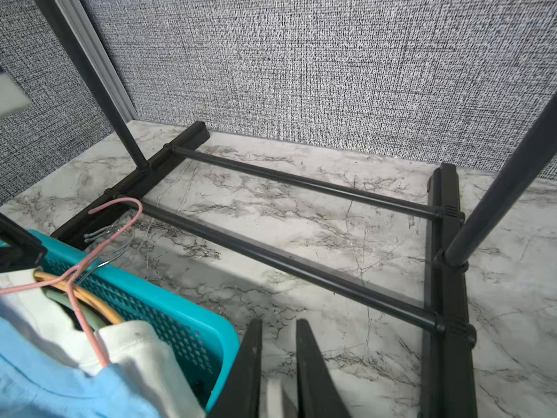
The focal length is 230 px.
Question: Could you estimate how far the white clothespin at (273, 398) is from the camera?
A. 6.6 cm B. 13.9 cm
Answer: A.

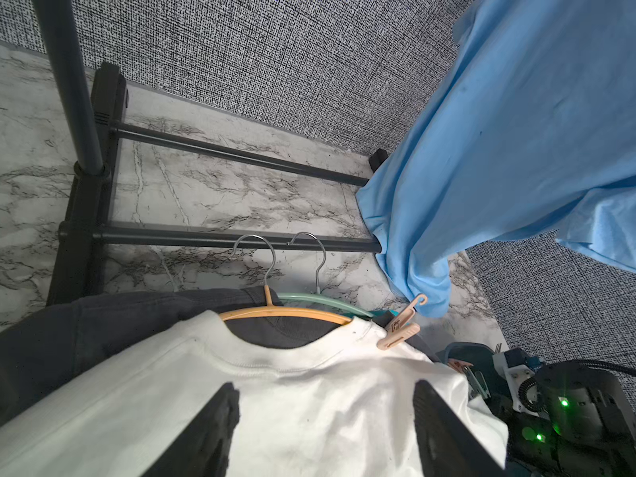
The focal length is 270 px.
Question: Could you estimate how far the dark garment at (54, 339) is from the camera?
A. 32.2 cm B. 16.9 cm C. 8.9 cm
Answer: B.

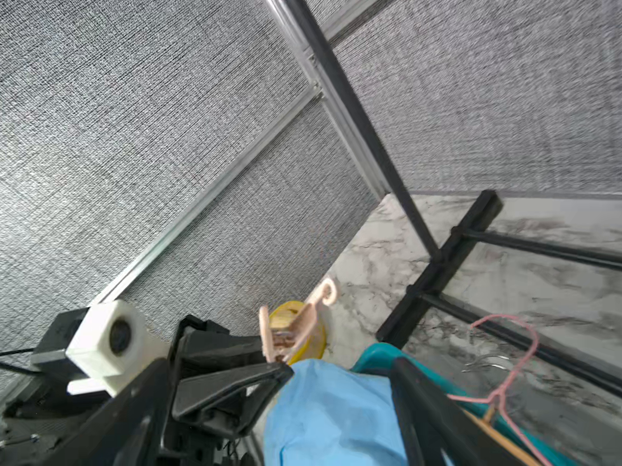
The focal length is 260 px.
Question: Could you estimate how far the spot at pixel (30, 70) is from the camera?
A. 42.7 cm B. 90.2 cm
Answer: A.

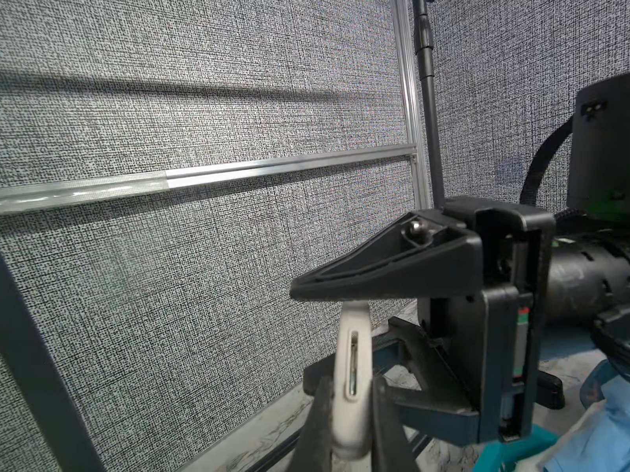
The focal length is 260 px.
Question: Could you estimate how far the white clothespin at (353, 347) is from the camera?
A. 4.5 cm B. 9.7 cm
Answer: B.

